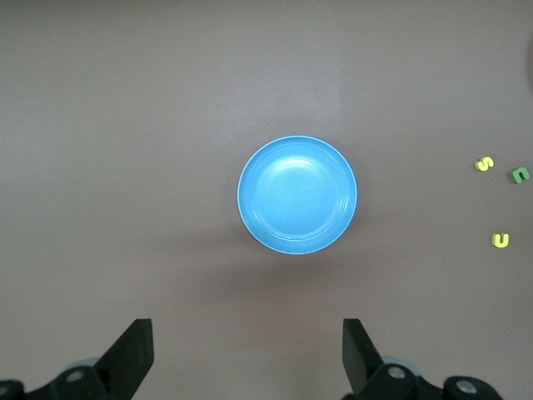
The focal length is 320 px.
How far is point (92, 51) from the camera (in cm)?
52.6
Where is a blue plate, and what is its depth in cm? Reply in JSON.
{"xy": [297, 194], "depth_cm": 55.0}
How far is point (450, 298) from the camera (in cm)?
57.4
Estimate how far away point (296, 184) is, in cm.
54.8
